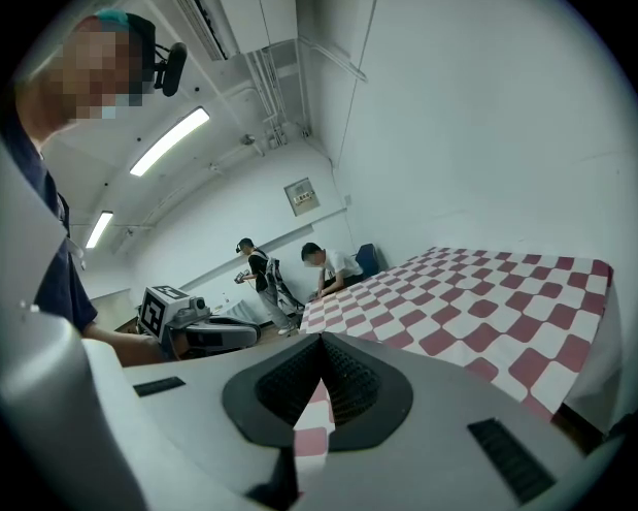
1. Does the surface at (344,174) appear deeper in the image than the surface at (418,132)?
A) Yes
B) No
A
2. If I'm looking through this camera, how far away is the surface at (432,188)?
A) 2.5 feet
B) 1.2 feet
A
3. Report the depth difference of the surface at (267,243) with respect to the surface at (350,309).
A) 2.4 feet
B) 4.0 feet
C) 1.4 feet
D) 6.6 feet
D
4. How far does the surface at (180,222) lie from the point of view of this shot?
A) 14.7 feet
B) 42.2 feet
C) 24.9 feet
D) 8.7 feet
D
